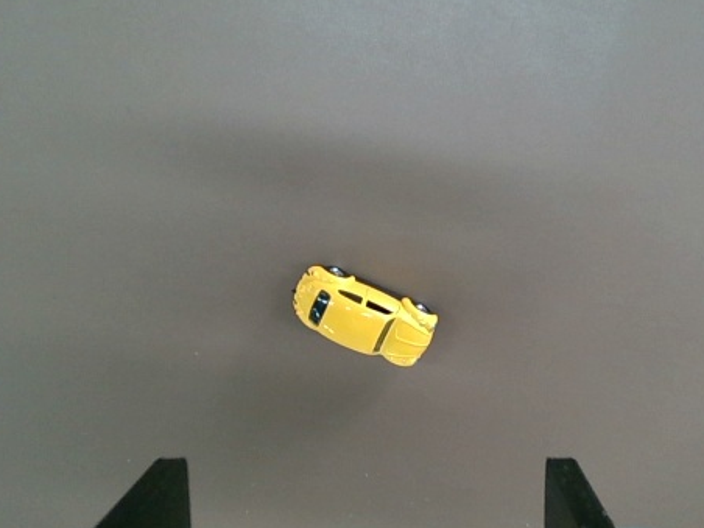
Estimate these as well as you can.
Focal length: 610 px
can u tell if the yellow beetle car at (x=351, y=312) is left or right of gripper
My answer: left.
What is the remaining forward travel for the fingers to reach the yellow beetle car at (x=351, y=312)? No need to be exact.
The yellow beetle car at (x=351, y=312): 26cm.
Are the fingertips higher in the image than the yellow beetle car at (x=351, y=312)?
No.
